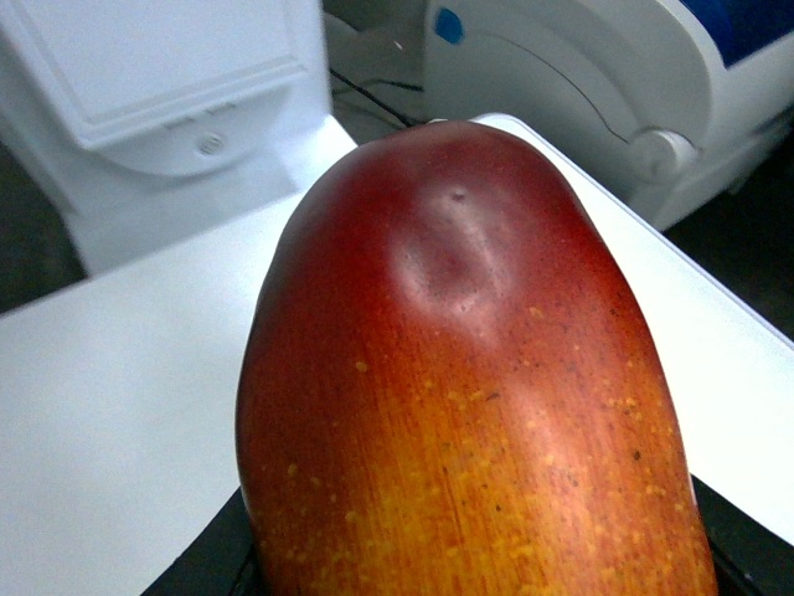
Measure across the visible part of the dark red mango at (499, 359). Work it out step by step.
True size ≈ 5.8 cm
Endpoints: (245, 359), (658, 359)
Size in the image = 658 - 245 = 413 px
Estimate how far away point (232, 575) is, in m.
0.063
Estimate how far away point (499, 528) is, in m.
0.057
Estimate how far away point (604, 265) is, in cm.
7.0
